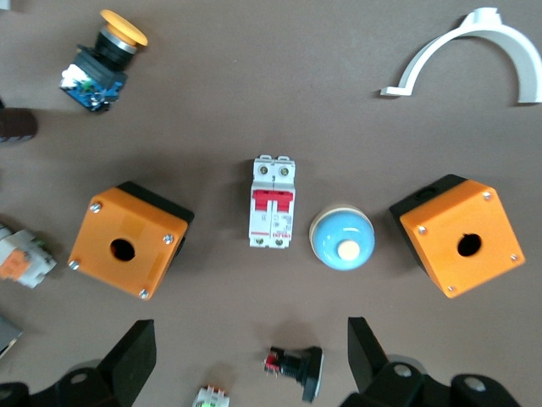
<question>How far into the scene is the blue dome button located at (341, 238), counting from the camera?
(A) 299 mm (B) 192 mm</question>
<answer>(A)</answer>
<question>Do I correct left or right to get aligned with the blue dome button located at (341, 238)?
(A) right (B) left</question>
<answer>(A)</answer>
